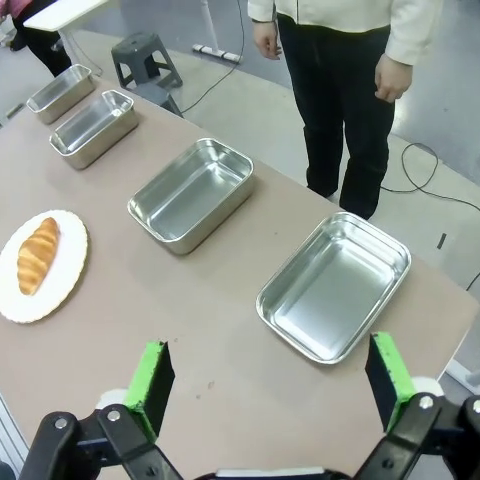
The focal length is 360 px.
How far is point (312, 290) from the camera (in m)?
0.482
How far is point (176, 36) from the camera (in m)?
2.732
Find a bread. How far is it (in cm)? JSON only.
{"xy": [37, 252], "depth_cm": 54.3}
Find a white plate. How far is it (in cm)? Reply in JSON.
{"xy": [22, 309], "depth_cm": 52.7}
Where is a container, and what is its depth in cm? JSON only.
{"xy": [202, 187], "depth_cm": 59.7}
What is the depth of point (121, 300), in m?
0.520
